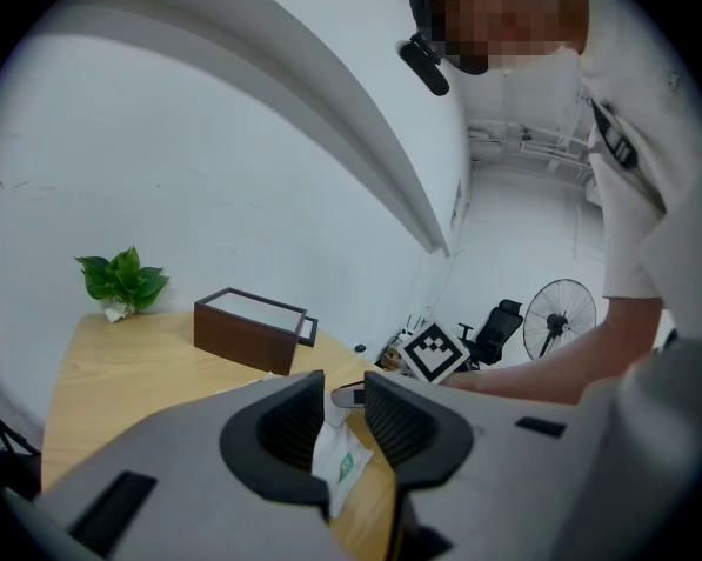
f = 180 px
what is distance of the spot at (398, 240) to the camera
126cm.
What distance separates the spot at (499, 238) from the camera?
221cm.
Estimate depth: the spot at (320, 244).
69cm.
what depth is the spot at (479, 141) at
182cm.
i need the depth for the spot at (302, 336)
45cm.
